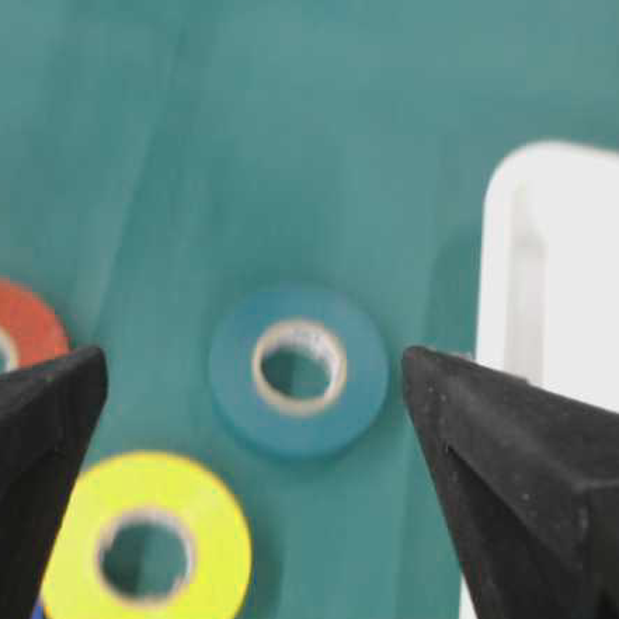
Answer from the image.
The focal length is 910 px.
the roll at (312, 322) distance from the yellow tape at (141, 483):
9.1 centimeters
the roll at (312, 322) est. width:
6.9 centimeters
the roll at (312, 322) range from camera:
35.7 centimeters
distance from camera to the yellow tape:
32.5 centimeters
